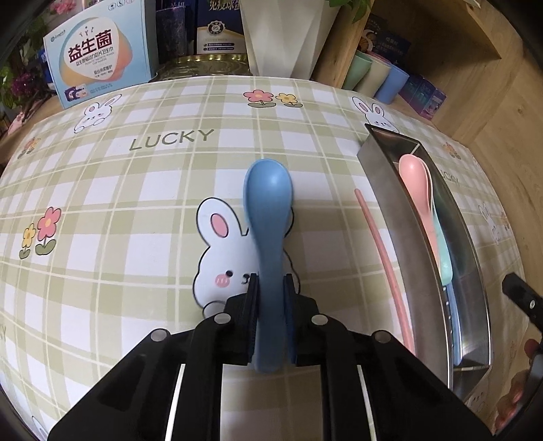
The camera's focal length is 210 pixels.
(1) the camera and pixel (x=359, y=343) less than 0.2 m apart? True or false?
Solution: True.
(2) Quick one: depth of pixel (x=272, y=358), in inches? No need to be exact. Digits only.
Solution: 4
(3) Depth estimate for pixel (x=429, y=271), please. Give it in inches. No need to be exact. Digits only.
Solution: 5
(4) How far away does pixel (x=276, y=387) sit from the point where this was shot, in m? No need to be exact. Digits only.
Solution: 0.10
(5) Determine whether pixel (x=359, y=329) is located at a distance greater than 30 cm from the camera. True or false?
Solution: False.
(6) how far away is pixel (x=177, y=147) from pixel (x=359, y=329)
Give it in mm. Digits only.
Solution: 222
